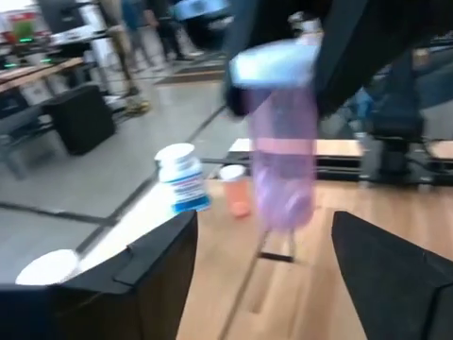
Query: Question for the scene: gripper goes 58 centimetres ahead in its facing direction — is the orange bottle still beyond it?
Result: no
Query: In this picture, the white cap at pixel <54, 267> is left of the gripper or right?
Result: Easy: left.
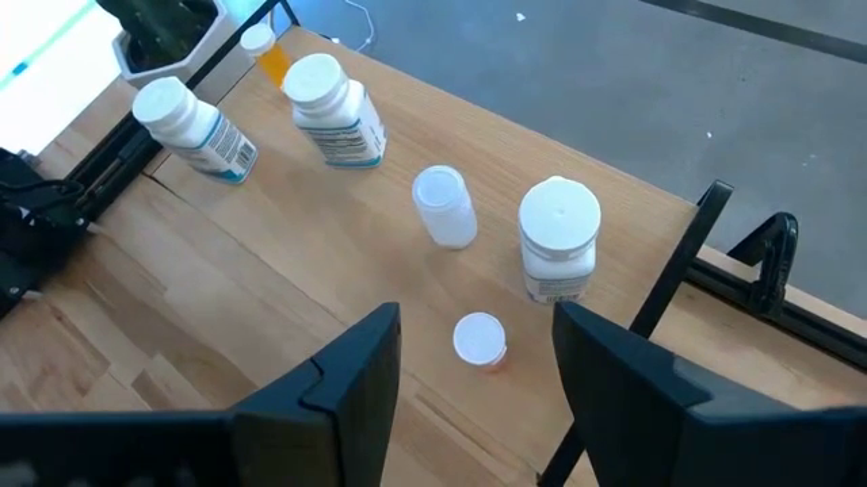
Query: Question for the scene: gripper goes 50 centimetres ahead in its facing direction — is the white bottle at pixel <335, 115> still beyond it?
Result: no
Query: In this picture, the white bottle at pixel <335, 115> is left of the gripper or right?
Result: Easy: left.
